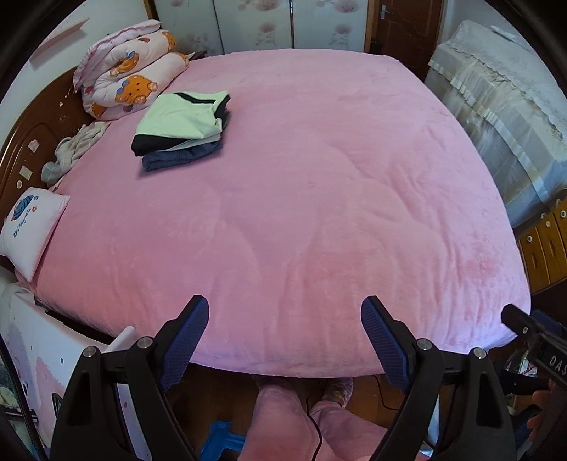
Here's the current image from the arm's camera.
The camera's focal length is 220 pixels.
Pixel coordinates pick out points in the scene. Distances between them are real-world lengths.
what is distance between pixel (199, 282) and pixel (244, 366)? 18.8cm
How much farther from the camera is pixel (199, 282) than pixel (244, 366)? 5.8cm
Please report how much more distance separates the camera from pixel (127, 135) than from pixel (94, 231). 22.5cm
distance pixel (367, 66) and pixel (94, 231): 149.2cm
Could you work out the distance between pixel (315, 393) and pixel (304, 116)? 101.2cm
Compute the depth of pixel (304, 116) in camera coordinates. 63.1cm
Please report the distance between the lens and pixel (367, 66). 88.2cm
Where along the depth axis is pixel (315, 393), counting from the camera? 70.6cm
